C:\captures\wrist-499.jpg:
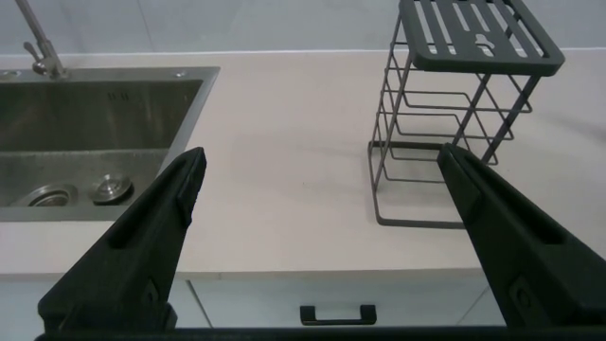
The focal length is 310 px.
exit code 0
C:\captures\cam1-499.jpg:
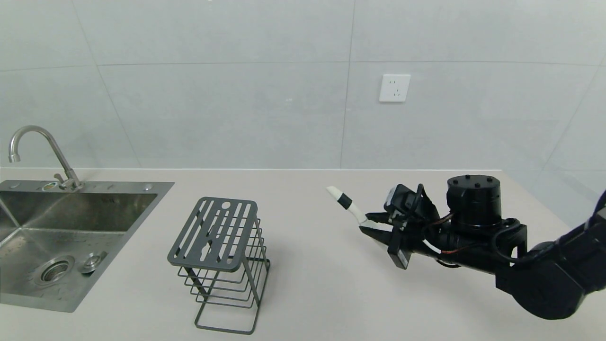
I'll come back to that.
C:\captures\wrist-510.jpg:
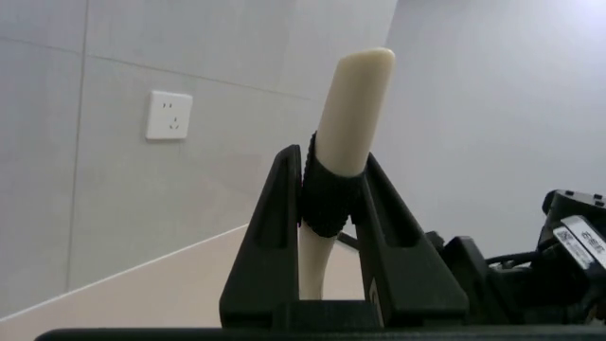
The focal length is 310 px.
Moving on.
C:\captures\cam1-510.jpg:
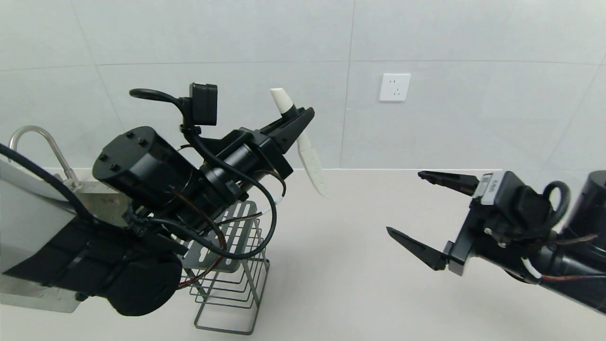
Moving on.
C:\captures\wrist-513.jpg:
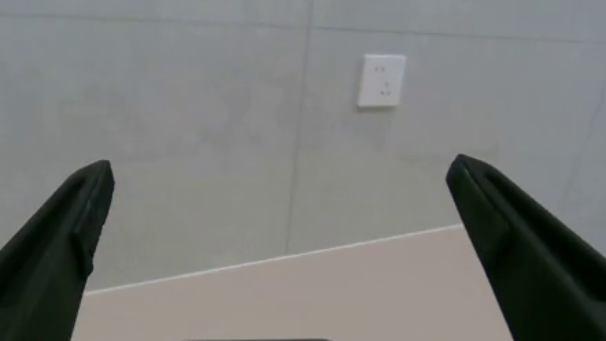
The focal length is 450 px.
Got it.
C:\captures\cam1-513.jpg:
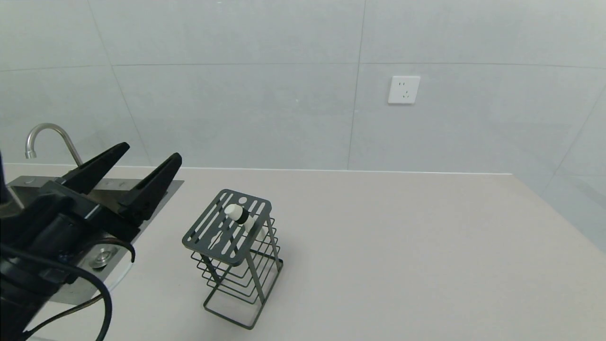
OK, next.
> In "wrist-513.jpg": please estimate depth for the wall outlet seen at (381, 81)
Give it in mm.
around 792 mm
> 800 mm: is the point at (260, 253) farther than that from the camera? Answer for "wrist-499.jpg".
no
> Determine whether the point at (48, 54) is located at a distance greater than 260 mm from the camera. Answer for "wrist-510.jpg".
yes
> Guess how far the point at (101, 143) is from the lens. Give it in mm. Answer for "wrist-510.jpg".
around 469 mm
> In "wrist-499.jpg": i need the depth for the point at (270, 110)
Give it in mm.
around 551 mm
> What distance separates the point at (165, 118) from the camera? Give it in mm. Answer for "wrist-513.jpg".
around 618 mm
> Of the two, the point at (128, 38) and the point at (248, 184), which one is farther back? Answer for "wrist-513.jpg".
the point at (248, 184)
